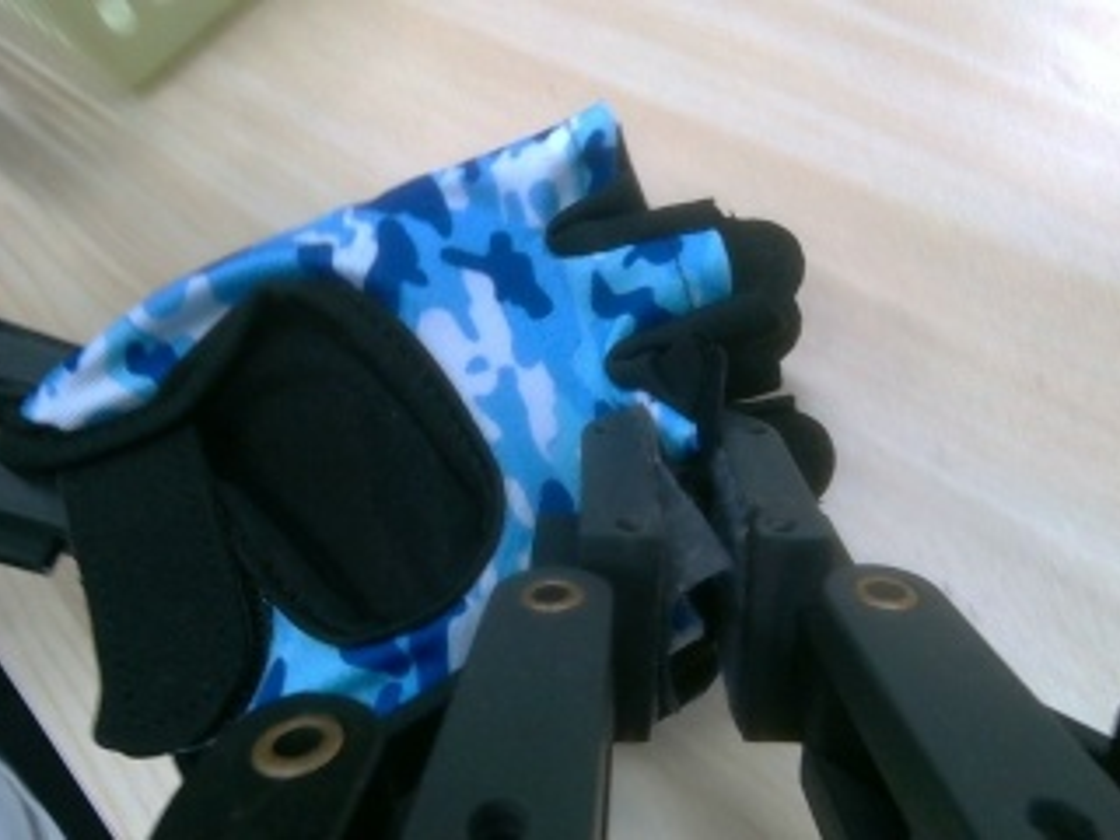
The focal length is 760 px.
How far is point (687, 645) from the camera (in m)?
0.087
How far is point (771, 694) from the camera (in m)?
0.076
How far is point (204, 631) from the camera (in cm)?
8.6
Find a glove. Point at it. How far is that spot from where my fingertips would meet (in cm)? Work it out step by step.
Where the fingertips would meet: at (660, 464), depth ≈ 11.2 cm
Glove: at (306, 432), depth ≈ 9.2 cm
Ahead = object depth - fingertip depth = 9.2 - 11.2 = -2.0 cm
Right of the fingertips ≈ -4.4 cm
Down from the fingertips ≈ -0.5 cm
Total distance = √(ahead² + right² + down²) = √((-2.0)² + (-4.4)² + (-0.5)²) = 4.9 cm
